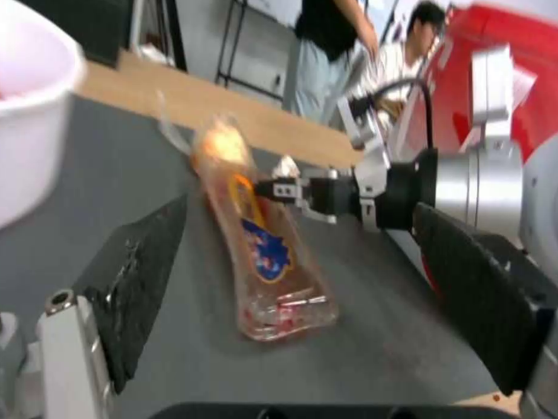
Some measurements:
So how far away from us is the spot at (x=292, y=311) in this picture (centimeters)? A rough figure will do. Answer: Approximately 28 centimeters.
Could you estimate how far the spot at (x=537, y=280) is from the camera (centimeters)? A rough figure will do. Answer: Approximately 8 centimeters.
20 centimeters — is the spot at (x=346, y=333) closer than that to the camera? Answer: No.
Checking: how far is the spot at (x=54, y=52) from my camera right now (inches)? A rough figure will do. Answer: Approximately 12 inches.
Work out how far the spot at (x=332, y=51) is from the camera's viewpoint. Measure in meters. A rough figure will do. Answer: Approximately 1.47 meters.
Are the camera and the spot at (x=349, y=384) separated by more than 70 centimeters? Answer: No.
